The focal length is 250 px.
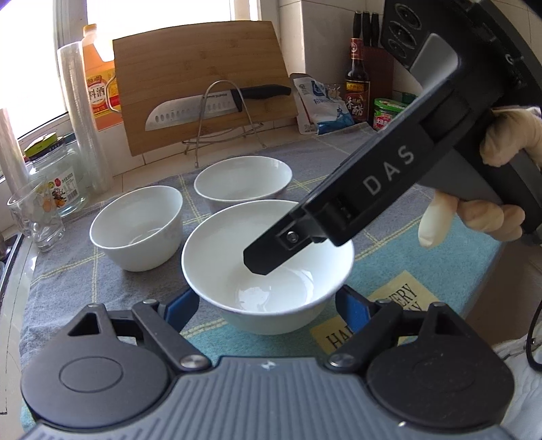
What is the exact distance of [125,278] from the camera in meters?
0.23

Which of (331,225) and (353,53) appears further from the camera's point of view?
(353,53)

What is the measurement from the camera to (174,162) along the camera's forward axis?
1.523 ft

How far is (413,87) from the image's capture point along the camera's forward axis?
528 mm

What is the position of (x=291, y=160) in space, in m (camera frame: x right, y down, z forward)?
(0.039, -0.116, 0.426)

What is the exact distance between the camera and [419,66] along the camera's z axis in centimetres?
11.3

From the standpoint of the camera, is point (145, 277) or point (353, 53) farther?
point (353, 53)

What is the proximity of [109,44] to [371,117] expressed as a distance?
64.4 cm

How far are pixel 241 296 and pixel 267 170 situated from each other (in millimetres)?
185

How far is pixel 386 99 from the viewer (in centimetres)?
55.4

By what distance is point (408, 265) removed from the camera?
0.23 metres

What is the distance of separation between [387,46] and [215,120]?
35.7 centimetres

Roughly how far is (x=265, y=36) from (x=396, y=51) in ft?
1.44

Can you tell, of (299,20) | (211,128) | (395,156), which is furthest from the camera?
(299,20)

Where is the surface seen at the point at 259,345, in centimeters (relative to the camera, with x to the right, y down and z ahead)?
(-0.6, 8.8, 17.4)

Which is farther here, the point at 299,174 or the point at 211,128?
the point at 211,128

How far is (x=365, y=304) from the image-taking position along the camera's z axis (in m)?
0.10

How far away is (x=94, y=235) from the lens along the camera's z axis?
212mm

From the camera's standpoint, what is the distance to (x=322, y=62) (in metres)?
0.56

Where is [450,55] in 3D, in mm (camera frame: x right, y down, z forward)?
(84, -79, 72)

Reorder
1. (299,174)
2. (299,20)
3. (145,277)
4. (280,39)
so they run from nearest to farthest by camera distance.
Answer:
(145,277), (299,174), (299,20), (280,39)

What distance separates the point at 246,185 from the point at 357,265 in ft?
0.56

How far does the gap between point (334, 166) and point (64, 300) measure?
43.1cm
